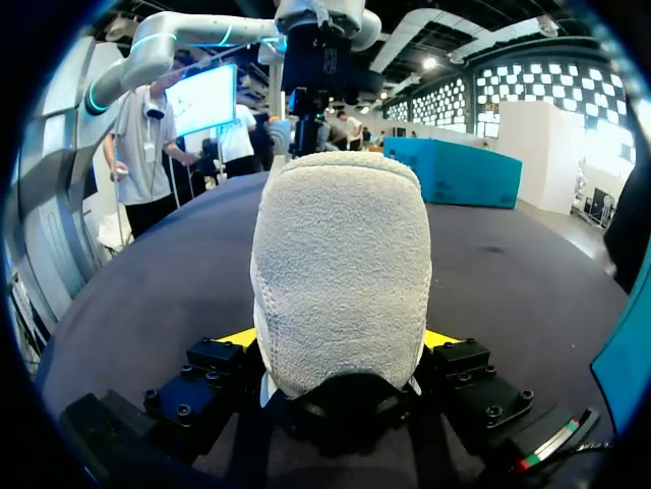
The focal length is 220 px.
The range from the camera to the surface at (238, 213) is 15.3 in.
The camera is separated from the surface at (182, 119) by 55.0 in.
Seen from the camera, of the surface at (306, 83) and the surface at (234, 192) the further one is the surface at (234, 192).
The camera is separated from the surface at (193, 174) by 102.5 in.
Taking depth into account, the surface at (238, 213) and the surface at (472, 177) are 19.9 in apart.
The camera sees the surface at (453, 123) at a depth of 193.8 in.
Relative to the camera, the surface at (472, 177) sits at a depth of 15.4 in.
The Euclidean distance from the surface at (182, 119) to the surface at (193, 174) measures 55.0 in.
